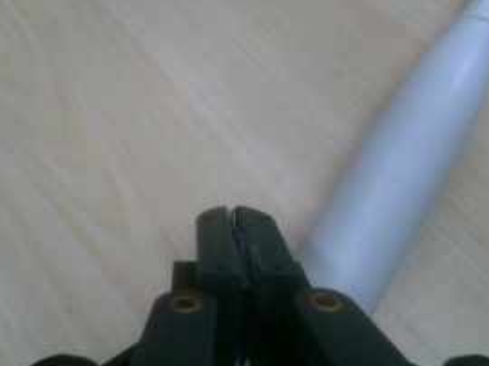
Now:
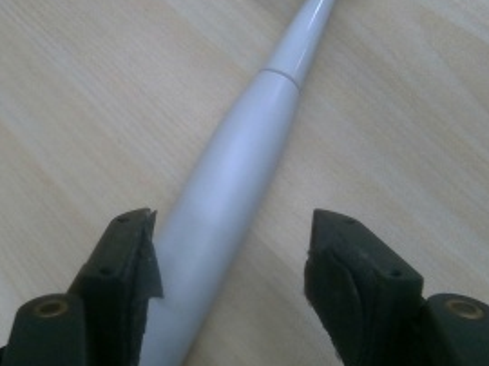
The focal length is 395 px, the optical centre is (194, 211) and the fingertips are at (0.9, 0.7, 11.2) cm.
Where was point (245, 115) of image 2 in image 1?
[430, 70]
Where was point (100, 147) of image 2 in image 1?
[259, 93]
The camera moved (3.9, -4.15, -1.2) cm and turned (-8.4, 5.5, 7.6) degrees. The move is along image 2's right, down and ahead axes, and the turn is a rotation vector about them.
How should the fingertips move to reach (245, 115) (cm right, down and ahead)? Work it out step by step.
Match in image 1: (430, 70)
Lens distortion: small
Without the rotation = (430, 70) rotated by (8.4, -5.5, -7.6) degrees = (371, -19)
Parallax in y = -19 - 115 = -134 px
Pixels from centre = -19 - 211 = -230 px
Depth = (focal length * move down - pixels from centre * move ahead) / parallax = (395 * (-4.15) - (-230) * (-1.2)) / (-134) = (-1639.25 - 276) / (-134) = -1915.25 / (-134) = 14.3 cm
Right of the camera = (x - centre x) * depth / focal length = (245 - 194) * 14.3 / 395 = 1.8 cm
Down from the camera = (y - centre y) * depth / focal length = (115 - 211) * 14.3 / 395 = -3.5 cm
From the fingertips = (right, down, depth) - fingertips = (1.8, -3.5, 14.3) - (0.9, 0.7, 11.2) = (0.9, -4.2, 3.1) cm
Would the fingertips close on that exact spot? no
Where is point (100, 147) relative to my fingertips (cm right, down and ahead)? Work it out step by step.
Match in image 1: (259, 93)
Lens distortion: small
Without the rotation = (259, 93) rotated by (8.4, -5.5, -7.6) degrees = (202, 23)
Parallax in y = 23 - 147 = -124 px
Pixels from centre = 23 - 211 = -188 px
Depth = (focal length * move down - pixels from centre * move ahead) / parallax = (395 * (-4.15) - (-188) * (-1.2)) / (-124) = (-1639.25 - 225.6) / (-124) = -1864.85 / (-124) = 15.0 cm
Right of the camera = (x - centre x) * depth / focal length = (100 - 194) * 15.0 / 395 = -3.6 cm
Down from the camera = (y - centre y) * depth / focal length = (147 - 211) * 15.0 / 395 = -2.4 cm
From the fingertips = (right, down, depth) - fingertips = (-3.6, -2.4, 15.0) - (0.9, 0.7, 11.2) = (-4.5, -3.1, 3.8) cm
Would the fingertips close on that exact spot? no
